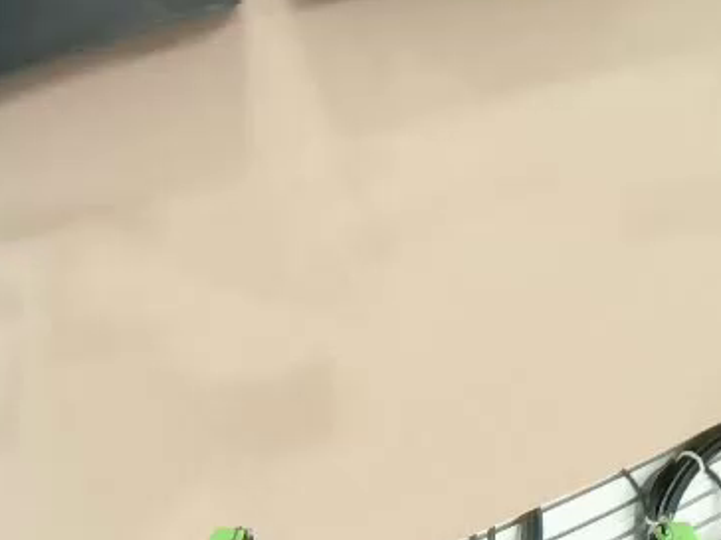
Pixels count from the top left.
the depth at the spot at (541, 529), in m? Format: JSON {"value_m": 0.540}
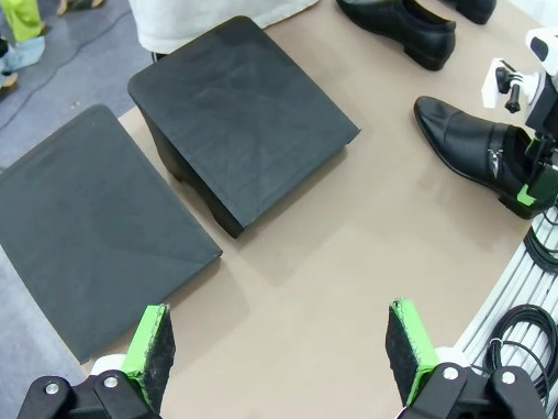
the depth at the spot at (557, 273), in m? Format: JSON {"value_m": 0.658}
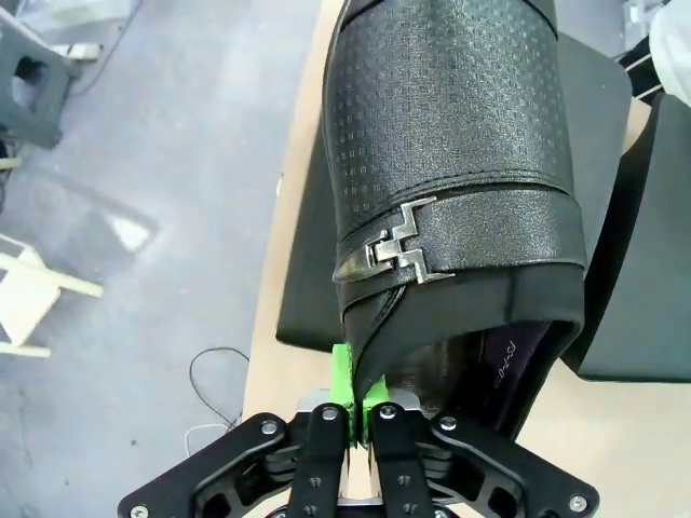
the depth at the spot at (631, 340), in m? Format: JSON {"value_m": 0.277}
